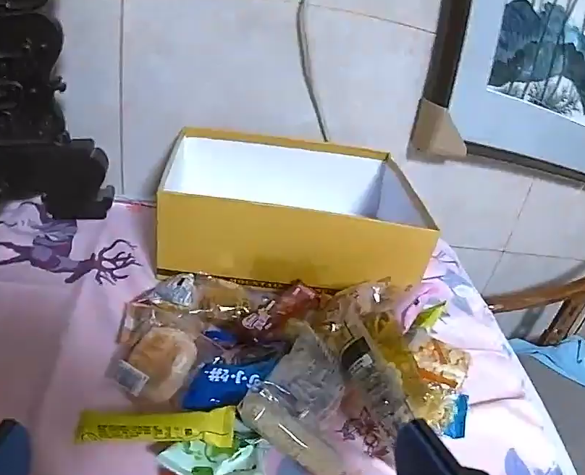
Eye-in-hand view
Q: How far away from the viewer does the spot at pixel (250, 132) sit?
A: In camera coordinates, the spot at pixel (250, 132) has a depth of 0.681m.
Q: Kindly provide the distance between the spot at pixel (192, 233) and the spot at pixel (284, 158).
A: The distance separating the spot at pixel (192, 233) and the spot at pixel (284, 158) is roughly 0.248m.
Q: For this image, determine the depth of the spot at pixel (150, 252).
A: In camera coordinates, the spot at pixel (150, 252) has a depth of 0.557m.
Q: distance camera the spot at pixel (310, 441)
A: The camera sees the spot at pixel (310, 441) at a depth of 0.334m.
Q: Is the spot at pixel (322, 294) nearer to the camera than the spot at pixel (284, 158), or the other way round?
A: Of the spot at pixel (322, 294) and the spot at pixel (284, 158), the one nearer the lens is the spot at pixel (322, 294).
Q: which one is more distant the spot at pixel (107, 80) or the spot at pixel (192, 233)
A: In this photo, of the spot at pixel (107, 80) and the spot at pixel (192, 233), the more distant one is the spot at pixel (107, 80).
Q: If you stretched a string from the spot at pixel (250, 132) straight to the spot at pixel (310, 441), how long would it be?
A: As the crow flies, the spot at pixel (250, 132) to the spot at pixel (310, 441) is 0.484m.
